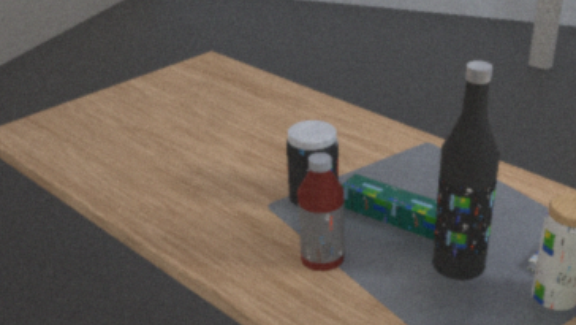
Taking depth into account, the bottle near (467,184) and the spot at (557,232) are 125 mm apart.
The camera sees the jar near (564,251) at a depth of 842 mm.
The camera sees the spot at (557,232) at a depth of 836 mm.
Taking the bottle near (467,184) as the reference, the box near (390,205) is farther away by 183 mm.
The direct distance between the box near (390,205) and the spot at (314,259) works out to 159 mm.
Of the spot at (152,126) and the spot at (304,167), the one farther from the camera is the spot at (152,126).
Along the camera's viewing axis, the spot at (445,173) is 899 mm out.
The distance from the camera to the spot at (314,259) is 986 mm.
